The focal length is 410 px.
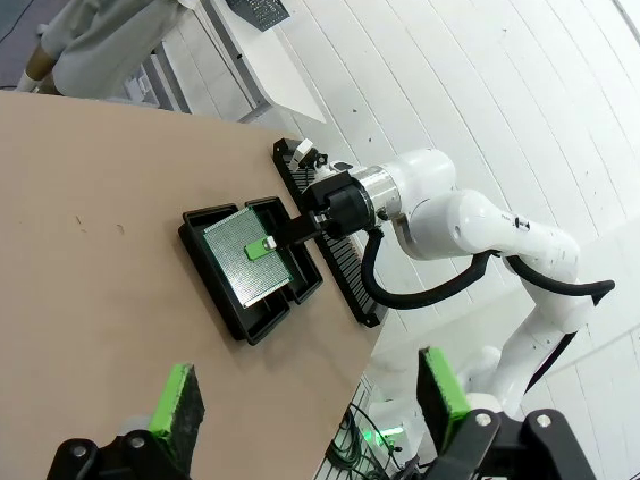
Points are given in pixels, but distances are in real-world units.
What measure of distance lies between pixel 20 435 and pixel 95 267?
190mm

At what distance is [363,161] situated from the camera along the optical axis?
2.027 meters

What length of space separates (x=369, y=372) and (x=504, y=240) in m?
1.778

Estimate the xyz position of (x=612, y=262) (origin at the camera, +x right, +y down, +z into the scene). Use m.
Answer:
(1.427, 0.112, 1.654)

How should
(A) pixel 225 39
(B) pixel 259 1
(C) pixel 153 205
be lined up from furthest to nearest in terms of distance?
(B) pixel 259 1
(A) pixel 225 39
(C) pixel 153 205

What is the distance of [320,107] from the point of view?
6.713 feet

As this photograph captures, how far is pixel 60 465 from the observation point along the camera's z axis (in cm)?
7.6

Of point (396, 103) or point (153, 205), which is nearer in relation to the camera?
point (153, 205)

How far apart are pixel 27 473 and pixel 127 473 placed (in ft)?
0.780

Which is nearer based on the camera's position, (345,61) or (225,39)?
(225,39)

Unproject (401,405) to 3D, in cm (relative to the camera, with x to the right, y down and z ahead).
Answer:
(21.6, 44.1, 102.0)

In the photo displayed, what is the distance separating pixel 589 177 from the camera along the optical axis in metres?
1.651

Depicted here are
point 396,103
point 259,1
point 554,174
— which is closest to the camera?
point 259,1

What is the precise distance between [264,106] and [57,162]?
1111mm

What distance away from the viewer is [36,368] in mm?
266

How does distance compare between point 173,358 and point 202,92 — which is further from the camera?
point 202,92

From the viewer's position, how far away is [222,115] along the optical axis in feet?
7.477

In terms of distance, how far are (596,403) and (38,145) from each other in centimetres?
246.2

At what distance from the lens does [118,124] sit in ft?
1.625

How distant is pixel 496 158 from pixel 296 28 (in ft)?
4.061

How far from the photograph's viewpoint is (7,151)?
316 mm

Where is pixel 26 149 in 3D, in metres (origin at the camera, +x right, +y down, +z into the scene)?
(-0.302, -0.093, 0.340)

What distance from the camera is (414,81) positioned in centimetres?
187.2
